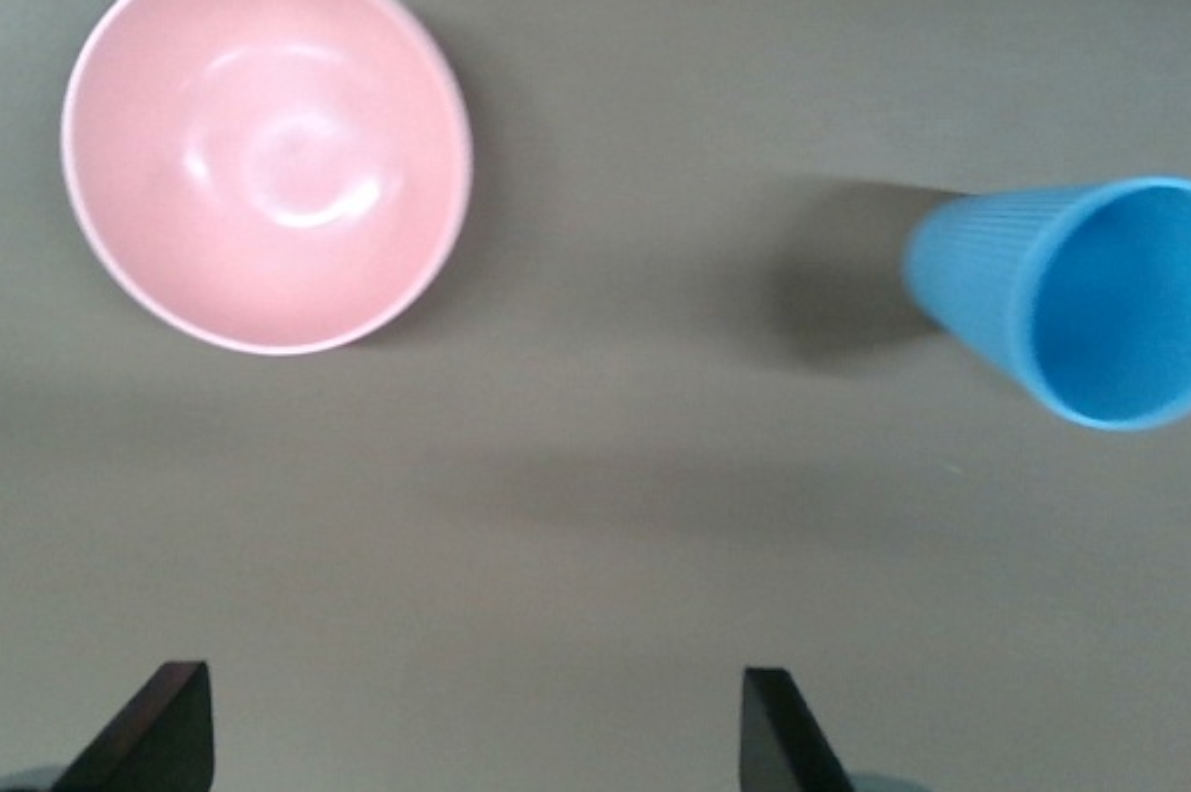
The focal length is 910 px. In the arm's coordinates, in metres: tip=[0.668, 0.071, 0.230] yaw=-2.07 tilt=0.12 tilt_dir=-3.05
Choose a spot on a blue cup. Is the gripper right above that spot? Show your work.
Blue cup: at (1114, 296)
Where the gripper would land: (477, 381)
Offset right in the picture ≈ 0.243 m
Offset up in the picture ≈ 0.041 m
Picture right, in the arm's axes = (cos(yaw), sin(yaw)) = (cos(-2.07), sin(-2.07)) = (-0.479, -0.878)
Picture up, in the arm's axes = (-sin(yaw), cos(yaw)) = (0.878, -0.479)
Move = offset right × picture right + offset up × picture up = 0.243 × (-0.479, -0.878) + 0.041 × (0.878, -0.479) = (-0.080, -0.233) m
Goal = tip + move = (0.668, 0.071) + (-0.080, -0.233) = (0.588, -0.162) m
Distance to move = √((-0.080)² + (-0.233)²) = 0.246 m
Lined up (within 0.02 m)? 0.246 ≥ 0.02, so no
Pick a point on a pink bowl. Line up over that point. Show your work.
Pink bowl: at (266, 137)
Where the gripper would land: (477, 381)
Offset right in the picture ≈ -0.079 m
Offset up in the picture ≈ 0.103 m
Picture right, in the arm's axes = (cos(yaw), sin(yaw)) = (cos(-2.07), sin(-2.07)) = (-0.479, -0.878)
Picture up, in the arm's axes = (-sin(yaw), cos(yaw)) = (0.878, -0.479)
Move = offset right × picture right + offset up × picture up = -0.079 × (-0.479, -0.878) + 0.103 × (0.878, -0.479) = (0.128, 0.020) m
Goal = tip + move = (0.668, 0.071) + (0.128, 0.020) = (0.796, 0.091) m
Distance to move = √(0.128² + 0.020²) = 0.130 m
Lined up before moving (within 0.02 m)? 0.130 ≥ 0.02, so no
